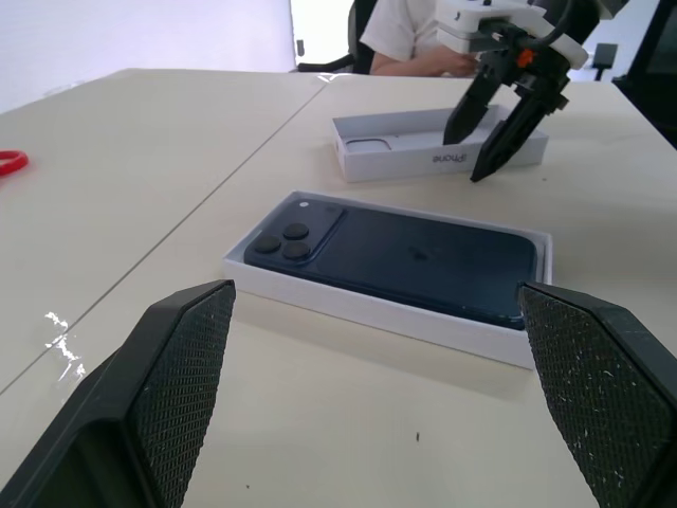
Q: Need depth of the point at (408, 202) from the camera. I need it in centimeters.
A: It's about 33.0 centimeters away.
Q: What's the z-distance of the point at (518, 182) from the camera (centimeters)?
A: Depth: 34.7 centimeters.
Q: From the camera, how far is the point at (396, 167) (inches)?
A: Roughly 14.0 inches.
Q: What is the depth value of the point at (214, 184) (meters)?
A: Looks like 0.361 meters.
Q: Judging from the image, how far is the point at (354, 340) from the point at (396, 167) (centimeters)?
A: Somewhere around 19.0 centimeters.
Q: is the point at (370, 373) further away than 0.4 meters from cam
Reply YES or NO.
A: NO.
